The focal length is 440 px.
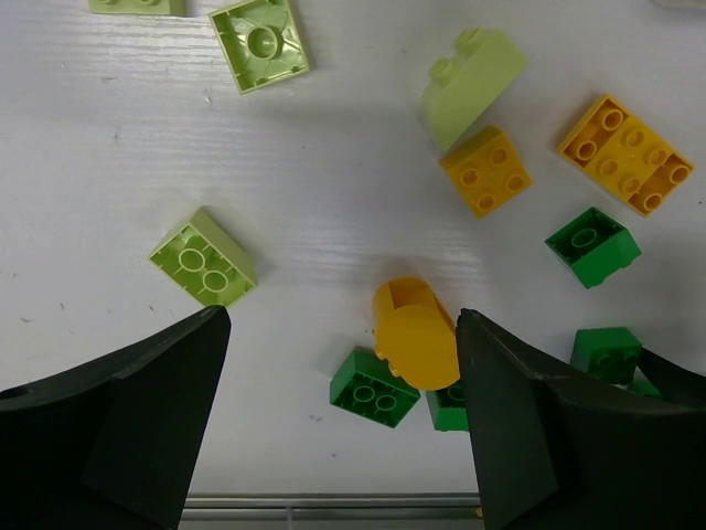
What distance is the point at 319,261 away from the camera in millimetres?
245

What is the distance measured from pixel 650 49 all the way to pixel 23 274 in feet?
1.124

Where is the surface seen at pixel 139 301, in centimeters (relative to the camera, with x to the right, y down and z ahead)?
(-12.5, 1.9, 25.2)

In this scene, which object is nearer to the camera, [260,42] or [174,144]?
[260,42]

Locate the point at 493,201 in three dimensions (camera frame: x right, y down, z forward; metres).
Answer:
(0.068, -0.033, 0.209)

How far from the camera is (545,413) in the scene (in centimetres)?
7.3

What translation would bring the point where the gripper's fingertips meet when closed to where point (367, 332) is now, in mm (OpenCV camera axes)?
(15, 23, 120)

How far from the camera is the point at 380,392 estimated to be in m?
0.266

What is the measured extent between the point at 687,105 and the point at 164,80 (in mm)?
253

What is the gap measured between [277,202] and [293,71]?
0.217 feet

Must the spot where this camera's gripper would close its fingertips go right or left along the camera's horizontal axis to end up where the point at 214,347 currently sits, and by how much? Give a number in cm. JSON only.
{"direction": "left", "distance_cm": 3.8}

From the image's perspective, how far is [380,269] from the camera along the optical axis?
0.249 m

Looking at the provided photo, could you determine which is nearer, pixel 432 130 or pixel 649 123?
pixel 432 130

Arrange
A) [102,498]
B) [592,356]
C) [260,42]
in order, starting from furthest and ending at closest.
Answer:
1. [592,356]
2. [260,42]
3. [102,498]

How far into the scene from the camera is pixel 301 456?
1.048ft

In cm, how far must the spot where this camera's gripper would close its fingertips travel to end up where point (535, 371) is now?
7.5

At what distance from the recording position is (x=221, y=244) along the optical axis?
0.720 ft

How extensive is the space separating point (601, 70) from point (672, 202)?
0.088 metres

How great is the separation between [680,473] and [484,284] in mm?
214

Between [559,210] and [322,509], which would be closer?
[559,210]

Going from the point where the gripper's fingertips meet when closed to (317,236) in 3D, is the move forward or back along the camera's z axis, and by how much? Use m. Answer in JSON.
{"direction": "forward", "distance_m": 0.088}

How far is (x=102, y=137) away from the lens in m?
0.208

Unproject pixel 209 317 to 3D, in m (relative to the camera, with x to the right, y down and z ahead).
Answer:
(-0.044, 0.015, 0.133)

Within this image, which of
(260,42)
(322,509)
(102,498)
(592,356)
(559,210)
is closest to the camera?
(102,498)

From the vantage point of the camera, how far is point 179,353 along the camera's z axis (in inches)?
4.38

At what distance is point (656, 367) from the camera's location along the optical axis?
0.249m

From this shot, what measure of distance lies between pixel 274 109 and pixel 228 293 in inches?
3.74
